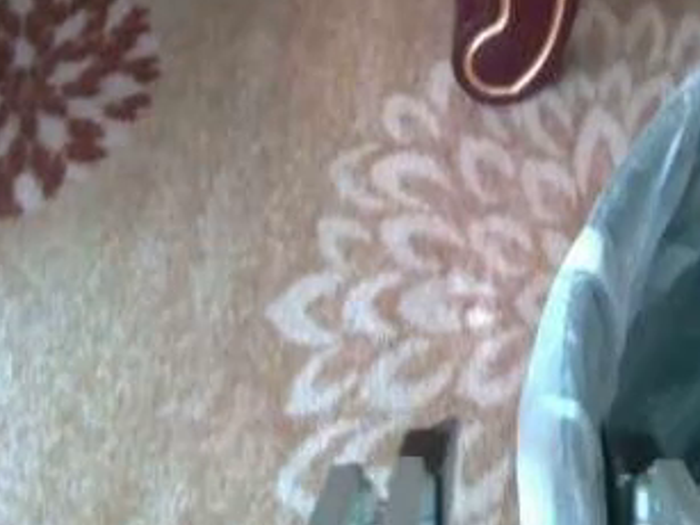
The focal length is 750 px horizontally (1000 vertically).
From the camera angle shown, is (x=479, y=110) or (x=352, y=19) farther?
(x=352, y=19)

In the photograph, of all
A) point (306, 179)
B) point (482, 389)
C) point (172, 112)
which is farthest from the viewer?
point (172, 112)

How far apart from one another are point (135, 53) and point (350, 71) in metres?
0.204

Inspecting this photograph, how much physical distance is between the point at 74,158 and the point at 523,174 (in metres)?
0.378

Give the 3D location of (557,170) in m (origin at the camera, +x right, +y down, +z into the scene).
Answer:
(0.163, -0.055, 0.565)

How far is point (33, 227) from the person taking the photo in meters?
0.646

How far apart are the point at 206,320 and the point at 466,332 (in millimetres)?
191

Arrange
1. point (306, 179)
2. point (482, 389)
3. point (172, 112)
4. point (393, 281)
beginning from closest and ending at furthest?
1. point (482, 389)
2. point (393, 281)
3. point (306, 179)
4. point (172, 112)

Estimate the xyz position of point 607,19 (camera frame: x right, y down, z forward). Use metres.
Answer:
(0.227, -0.162, 0.620)

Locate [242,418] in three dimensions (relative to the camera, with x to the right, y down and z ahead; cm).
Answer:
(-7.0, 7.8, 52.9)

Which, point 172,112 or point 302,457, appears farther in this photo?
point 172,112

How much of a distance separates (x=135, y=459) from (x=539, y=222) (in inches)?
12.10

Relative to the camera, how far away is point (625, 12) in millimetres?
619

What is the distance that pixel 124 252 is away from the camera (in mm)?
616

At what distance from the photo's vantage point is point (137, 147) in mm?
665

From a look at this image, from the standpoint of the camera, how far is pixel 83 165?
667 millimetres

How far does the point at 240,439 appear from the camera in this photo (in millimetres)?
524

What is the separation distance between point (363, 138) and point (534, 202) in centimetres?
15.1

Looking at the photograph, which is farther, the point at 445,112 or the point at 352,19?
the point at 352,19

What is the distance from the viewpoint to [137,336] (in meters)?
0.578

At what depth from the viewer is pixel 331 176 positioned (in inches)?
24.00

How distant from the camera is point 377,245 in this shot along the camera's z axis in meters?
0.570

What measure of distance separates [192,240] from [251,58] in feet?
0.498
